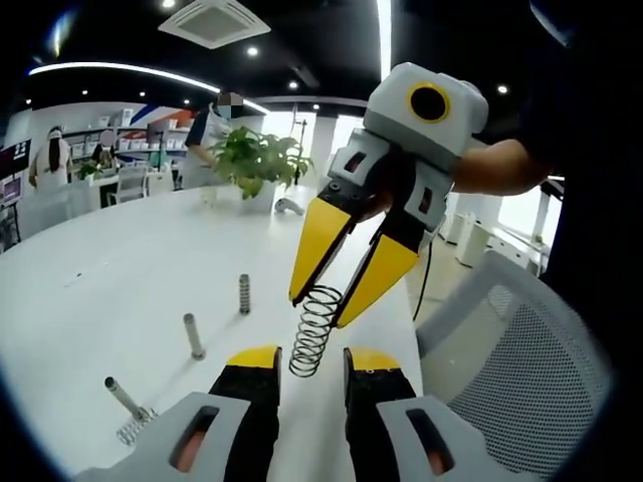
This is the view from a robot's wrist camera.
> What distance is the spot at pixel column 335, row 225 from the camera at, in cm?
about 9.6 cm
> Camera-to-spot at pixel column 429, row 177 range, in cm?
about 12.4 cm
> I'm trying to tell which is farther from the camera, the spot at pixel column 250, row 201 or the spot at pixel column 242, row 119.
the spot at pixel column 242, row 119
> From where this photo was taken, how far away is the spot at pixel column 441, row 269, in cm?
about 271.6 cm
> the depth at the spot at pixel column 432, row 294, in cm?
about 202.0 cm
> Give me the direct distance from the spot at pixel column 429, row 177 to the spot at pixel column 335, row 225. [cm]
about 8.3 cm
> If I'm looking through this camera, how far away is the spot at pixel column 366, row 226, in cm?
about 80.7 cm
